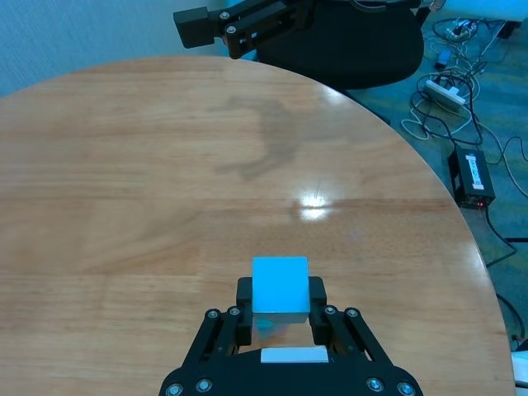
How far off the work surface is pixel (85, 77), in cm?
0.0
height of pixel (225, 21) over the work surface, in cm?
16.9
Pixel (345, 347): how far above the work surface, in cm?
12.3
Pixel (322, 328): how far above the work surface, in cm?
10.6
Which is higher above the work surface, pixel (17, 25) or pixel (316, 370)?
pixel (316, 370)
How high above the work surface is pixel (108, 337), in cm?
0.0
